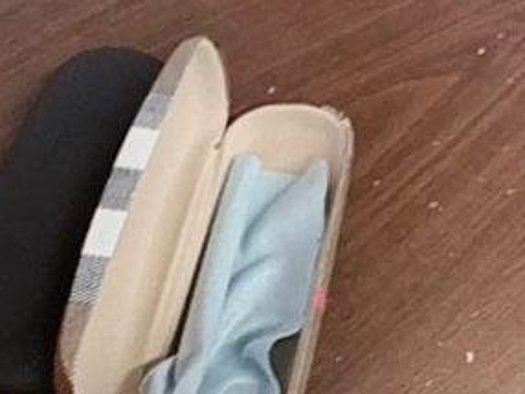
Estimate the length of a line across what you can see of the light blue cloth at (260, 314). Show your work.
Actual size ≈ 4.3 cm
Edge pixels: (194, 296), (301, 326)
Size in the image = √((301 - 194)² + (326 - 296)²) = 111 px
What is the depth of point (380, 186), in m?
0.298
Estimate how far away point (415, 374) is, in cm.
26.0
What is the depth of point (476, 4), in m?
0.375
